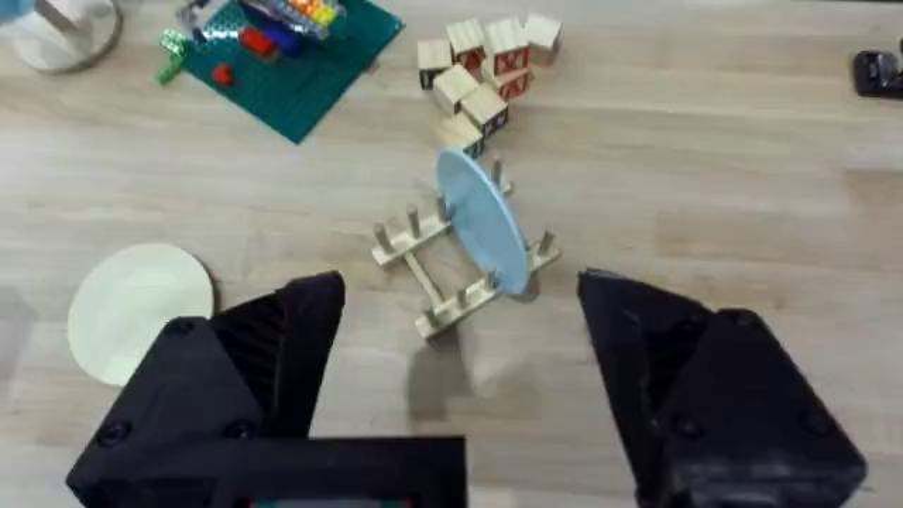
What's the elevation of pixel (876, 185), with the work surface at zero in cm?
0.0 centimetres
